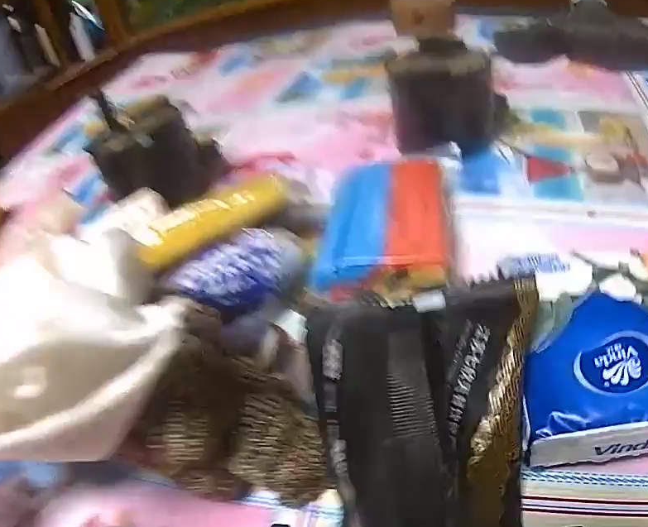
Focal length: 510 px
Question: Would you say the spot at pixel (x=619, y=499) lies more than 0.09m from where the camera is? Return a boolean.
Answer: True

